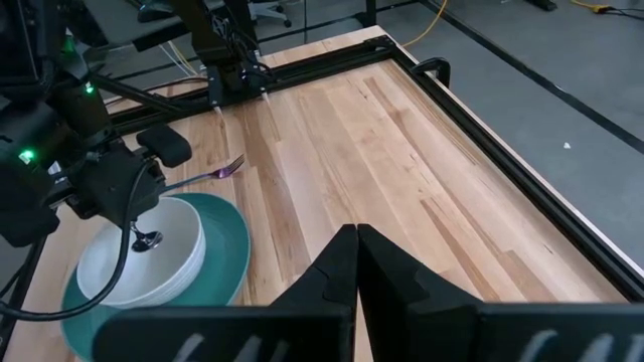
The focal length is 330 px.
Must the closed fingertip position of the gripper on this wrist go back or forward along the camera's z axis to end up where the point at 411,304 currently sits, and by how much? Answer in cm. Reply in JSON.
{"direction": "back", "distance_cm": 5.0}

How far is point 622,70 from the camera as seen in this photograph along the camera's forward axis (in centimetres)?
212.4

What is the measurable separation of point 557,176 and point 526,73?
37.87 inches

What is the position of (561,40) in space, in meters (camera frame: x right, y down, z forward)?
(1.770, -1.073, 2.459)

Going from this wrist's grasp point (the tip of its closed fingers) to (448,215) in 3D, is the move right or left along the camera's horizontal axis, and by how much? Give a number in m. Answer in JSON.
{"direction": "right", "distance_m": 0.159}

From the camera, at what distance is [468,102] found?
6.868 feet

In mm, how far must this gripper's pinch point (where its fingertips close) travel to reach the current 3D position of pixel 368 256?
25

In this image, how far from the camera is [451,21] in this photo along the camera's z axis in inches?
113.52

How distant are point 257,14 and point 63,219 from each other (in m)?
3.209

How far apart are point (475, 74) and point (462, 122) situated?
1999 mm

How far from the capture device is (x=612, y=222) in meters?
1.410

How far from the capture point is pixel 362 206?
1.617ft

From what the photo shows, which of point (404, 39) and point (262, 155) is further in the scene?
point (404, 39)

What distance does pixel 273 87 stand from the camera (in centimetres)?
74.5

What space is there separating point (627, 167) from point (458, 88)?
3.339 ft

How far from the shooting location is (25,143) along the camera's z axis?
22.2cm

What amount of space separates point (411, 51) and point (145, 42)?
83.94 inches

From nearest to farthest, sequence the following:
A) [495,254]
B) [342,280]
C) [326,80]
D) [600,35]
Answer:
[342,280]
[495,254]
[326,80]
[600,35]

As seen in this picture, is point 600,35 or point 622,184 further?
point 600,35

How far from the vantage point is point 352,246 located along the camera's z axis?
86mm

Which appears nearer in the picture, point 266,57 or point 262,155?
point 262,155

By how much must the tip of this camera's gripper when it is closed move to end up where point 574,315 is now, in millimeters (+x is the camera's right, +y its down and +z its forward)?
(16, -4, -74)

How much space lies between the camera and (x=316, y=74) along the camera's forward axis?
75.7cm

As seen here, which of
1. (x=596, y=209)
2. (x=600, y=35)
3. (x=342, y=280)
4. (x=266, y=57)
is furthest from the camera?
(x=600, y=35)

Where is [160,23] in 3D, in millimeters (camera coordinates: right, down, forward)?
(-514, -485, 994)

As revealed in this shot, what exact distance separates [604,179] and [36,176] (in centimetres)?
204.1

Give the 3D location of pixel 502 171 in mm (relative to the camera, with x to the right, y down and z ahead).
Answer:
(268, -16, 501)
